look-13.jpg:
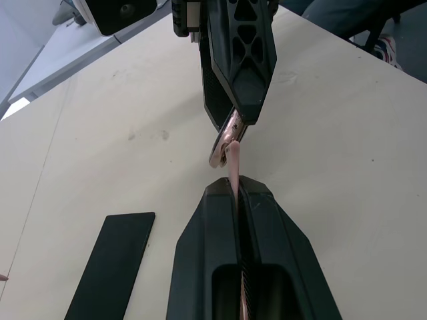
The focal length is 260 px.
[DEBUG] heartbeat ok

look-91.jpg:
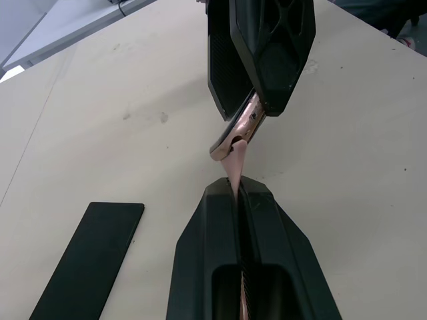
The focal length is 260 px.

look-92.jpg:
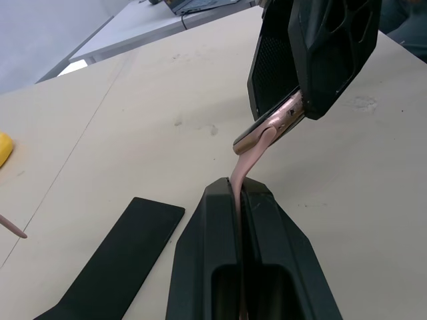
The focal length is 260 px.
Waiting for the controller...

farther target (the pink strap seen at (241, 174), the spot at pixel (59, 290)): the spot at pixel (59, 290)
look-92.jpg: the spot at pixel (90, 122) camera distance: 389 millimetres
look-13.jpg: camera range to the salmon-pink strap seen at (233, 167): 91 millimetres
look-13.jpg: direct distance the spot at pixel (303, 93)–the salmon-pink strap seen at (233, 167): 171 millimetres
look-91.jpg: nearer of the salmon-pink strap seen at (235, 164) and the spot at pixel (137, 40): the salmon-pink strap seen at (235, 164)
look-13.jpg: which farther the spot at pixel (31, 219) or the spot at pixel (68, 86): the spot at pixel (68, 86)
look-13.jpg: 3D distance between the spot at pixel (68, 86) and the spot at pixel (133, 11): 510 millimetres
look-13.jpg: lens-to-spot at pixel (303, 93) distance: 232 millimetres
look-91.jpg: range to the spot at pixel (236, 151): 89 millimetres
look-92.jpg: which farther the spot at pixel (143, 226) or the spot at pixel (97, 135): the spot at pixel (97, 135)
